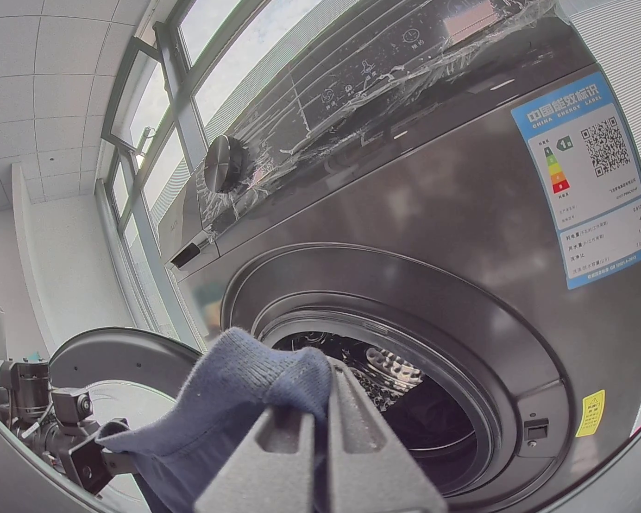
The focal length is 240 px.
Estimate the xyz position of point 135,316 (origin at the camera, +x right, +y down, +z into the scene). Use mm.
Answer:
(-2751, 963, 3026)

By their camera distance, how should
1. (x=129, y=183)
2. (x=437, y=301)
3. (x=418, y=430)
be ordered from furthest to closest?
(x=129, y=183) → (x=418, y=430) → (x=437, y=301)

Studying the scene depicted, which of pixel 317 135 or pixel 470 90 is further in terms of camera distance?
pixel 317 135

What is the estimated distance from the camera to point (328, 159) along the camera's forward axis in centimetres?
16.3

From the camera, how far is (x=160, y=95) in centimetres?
158.1

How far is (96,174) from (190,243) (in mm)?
4178

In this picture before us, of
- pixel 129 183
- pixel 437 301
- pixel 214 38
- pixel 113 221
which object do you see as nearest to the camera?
pixel 437 301

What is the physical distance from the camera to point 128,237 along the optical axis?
2.902 metres

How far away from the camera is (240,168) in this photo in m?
0.214

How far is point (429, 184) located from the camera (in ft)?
0.443

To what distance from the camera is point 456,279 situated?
148 mm

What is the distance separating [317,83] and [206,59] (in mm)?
1762

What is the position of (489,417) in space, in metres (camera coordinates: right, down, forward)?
(0.144, 0.141, 0.161)

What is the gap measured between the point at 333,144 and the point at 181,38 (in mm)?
2309

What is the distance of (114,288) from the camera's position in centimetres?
288.9

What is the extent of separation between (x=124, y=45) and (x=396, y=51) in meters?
2.714

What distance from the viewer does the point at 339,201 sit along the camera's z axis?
0.567 feet

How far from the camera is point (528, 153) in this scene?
9.8 centimetres

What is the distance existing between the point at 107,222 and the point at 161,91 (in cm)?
248.3

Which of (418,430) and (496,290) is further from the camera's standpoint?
(418,430)

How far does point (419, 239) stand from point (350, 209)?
0.053 m

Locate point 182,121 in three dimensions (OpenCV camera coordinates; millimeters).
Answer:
(-948, -906, 1341)

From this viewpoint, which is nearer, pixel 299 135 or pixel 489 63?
pixel 489 63
